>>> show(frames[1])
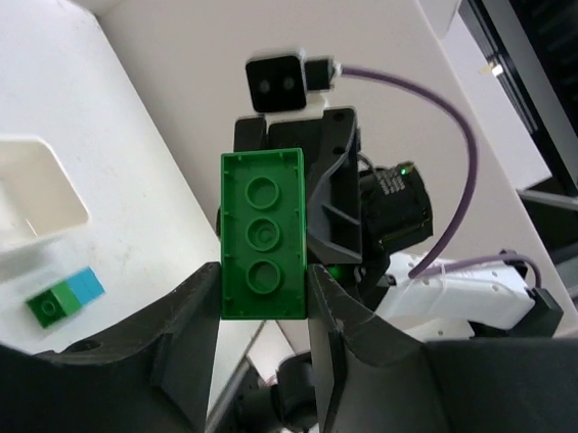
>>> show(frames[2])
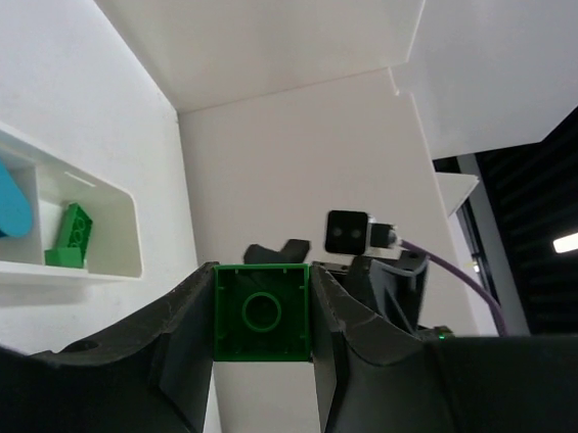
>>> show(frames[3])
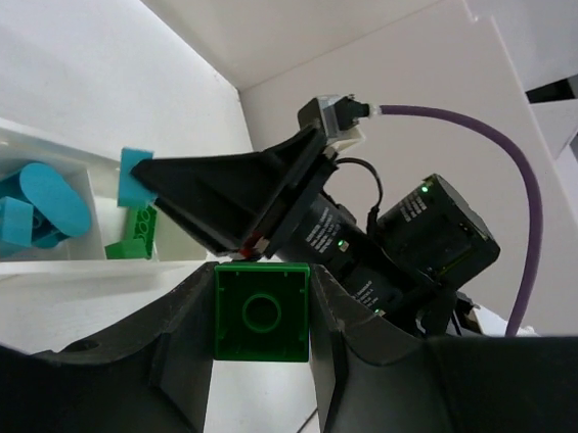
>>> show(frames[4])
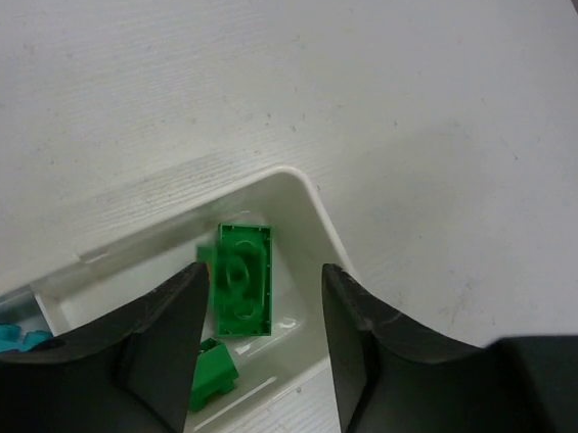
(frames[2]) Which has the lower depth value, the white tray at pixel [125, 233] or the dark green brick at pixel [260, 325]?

the dark green brick

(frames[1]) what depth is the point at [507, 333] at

44.6 centimeters

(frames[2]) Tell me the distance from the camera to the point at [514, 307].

439.8 centimeters

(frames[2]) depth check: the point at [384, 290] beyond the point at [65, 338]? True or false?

false

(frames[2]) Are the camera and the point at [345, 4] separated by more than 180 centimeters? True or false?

false

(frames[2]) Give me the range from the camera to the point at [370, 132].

91.7 centimeters

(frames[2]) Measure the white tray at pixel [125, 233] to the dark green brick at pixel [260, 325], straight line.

34.0 centimeters

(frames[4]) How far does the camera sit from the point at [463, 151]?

32.9 centimeters

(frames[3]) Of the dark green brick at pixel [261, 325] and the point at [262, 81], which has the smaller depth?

the dark green brick at pixel [261, 325]

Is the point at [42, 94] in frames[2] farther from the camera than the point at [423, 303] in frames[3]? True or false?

true

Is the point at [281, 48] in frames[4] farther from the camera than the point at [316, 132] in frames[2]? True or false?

false

